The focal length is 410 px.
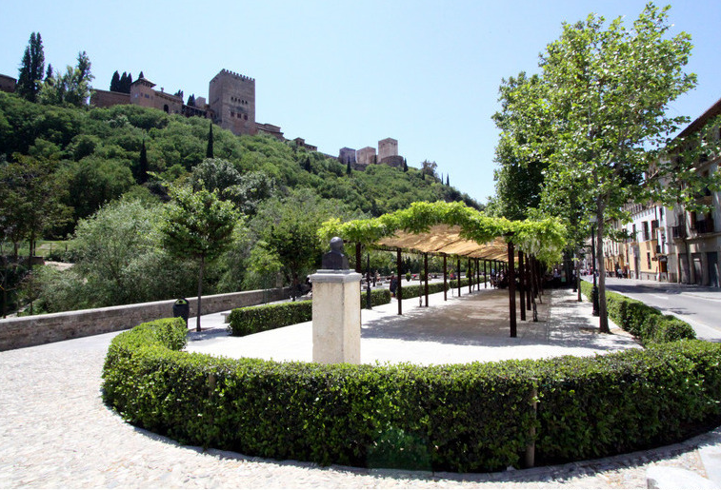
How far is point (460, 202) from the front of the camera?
11.4 metres

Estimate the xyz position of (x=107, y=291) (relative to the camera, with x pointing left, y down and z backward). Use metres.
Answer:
(12.45, 2.29, -20.30)

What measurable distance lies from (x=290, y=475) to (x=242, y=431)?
847mm

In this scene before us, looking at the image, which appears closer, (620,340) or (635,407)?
(635,407)

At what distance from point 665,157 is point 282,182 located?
65.5m

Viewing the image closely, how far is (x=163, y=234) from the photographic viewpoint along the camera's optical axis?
41.5 ft

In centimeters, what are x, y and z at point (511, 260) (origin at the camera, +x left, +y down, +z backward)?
(-408, 41, -1088)

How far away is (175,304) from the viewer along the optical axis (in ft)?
39.5

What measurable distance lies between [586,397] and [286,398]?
3.23 metres

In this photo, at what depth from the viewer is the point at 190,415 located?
16.0ft

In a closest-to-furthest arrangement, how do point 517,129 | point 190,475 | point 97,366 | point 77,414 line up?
1. point 190,475
2. point 77,414
3. point 97,366
4. point 517,129

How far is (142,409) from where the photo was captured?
5287mm

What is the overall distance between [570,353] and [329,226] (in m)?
7.76

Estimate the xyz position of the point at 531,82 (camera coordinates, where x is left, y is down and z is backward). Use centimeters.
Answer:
(-995, -945, -2331)

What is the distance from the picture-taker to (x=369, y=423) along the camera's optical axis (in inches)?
168

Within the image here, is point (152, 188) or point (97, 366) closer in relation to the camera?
point (97, 366)

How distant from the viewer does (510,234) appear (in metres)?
11.0

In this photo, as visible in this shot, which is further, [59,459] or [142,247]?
[142,247]

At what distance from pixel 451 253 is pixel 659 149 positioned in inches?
440

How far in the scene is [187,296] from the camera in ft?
71.4

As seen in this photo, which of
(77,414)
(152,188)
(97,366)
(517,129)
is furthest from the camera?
(152,188)

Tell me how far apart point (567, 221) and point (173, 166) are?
2700 inches

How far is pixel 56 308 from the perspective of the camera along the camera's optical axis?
2023cm
